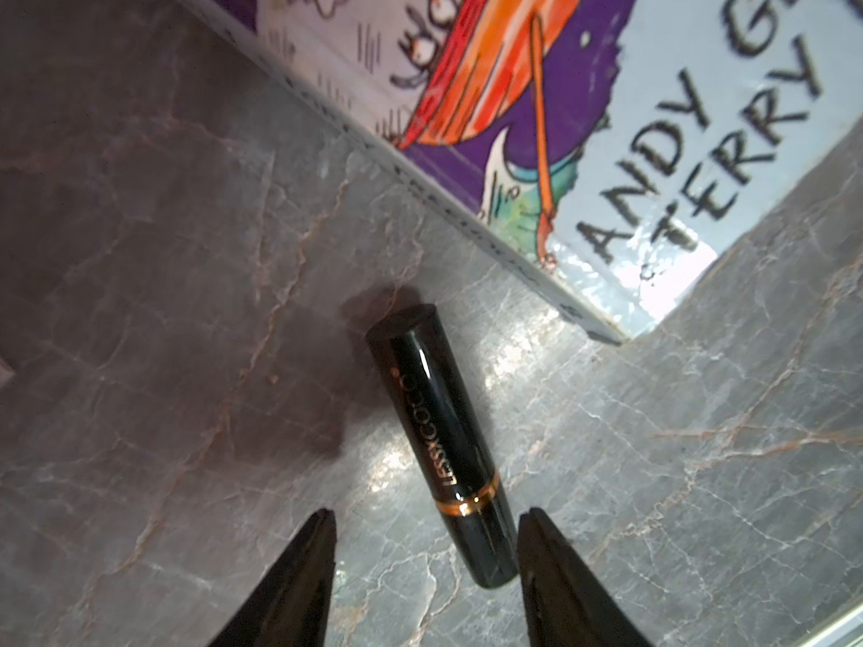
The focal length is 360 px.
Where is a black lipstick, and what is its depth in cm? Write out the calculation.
Pixel: (408, 342)
Opposite edges: (417, 460), (482, 436)
Size in pixels = √((482 − 417)² + (460 − 436)²) = 69 px
True size ≈ 1.8 cm
Distance = focal length × true size ÷ size in pixels = 360 × 1.8 ÷ 69 = 9.4 cm
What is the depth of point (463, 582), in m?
0.129
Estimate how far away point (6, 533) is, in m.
0.109
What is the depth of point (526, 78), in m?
0.069
